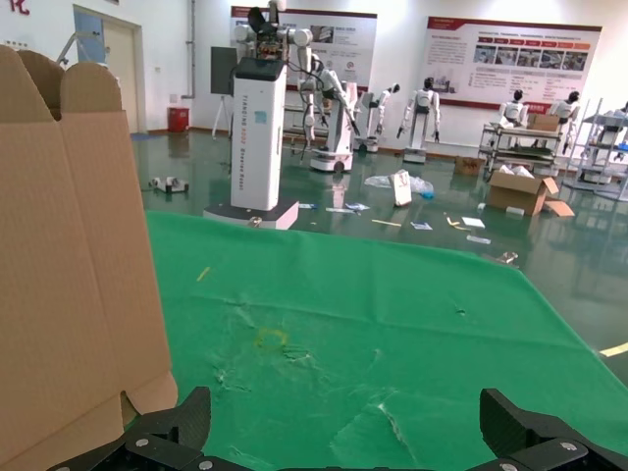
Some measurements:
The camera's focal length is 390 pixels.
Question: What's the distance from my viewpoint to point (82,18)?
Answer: 4.54 metres.

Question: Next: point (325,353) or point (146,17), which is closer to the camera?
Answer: Point (325,353).

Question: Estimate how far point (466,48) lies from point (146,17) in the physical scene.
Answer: 4.62 metres.

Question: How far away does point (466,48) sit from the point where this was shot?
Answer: 5.71 metres.

